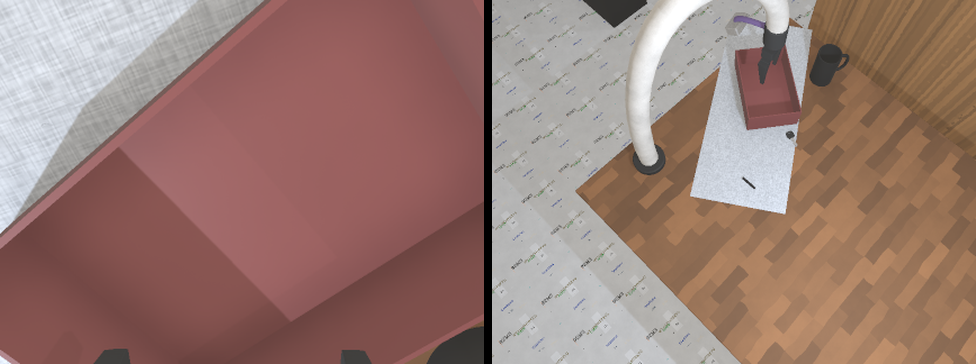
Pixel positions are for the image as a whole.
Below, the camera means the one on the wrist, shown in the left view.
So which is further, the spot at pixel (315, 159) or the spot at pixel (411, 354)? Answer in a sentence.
Between the spot at pixel (315, 159) and the spot at pixel (411, 354), the more distant from the lens is the spot at pixel (315, 159).

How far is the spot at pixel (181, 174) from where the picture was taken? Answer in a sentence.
The spot at pixel (181, 174) has a depth from the camera of 0.24 m.

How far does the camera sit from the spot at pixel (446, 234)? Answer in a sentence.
Seen from the camera, the spot at pixel (446, 234) lies at a depth of 0.23 m.

